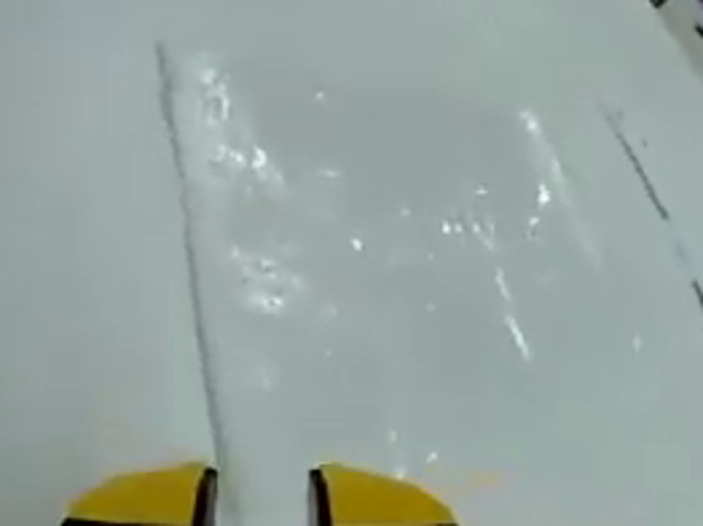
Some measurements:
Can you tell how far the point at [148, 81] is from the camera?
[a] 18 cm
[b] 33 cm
[a] 18 cm
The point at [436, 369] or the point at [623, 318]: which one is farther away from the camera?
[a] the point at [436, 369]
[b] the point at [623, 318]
[b] the point at [623, 318]
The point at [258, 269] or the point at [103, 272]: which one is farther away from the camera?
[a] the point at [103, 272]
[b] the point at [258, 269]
[b] the point at [258, 269]
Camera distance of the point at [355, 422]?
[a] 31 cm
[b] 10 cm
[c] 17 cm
[c] 17 cm
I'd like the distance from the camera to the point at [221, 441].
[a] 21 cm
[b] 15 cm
[b] 15 cm
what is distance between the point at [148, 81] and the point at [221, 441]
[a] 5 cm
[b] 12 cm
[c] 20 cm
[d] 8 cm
[b] 12 cm
